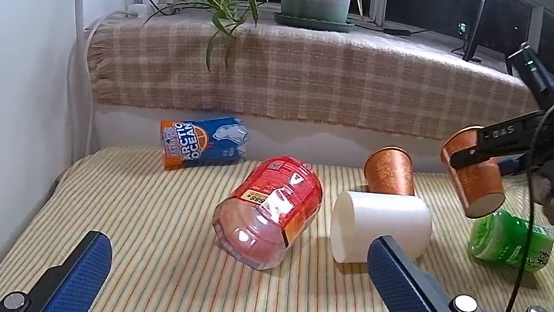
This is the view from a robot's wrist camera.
Query: To line the red jar up horizontally with the held cup located at column 474, row 178 in the image, which way should it not slide, left or right?
Result: left
Query: Going to the held cup located at column 474, row 178 after the white cup located at column 381, row 226, would the gripper head right or left?
Result: right
Query: After img = np.fliplr(img), which side of the white cup located at column 381, row 226 is the red jar on, left or right?
Result: right
Query: Cropping away the lower part of the picture bit by bit, which of the white cup located at column 381, row 226 or the held cup located at column 474, row 178 is the last to remain?
Result: the held cup
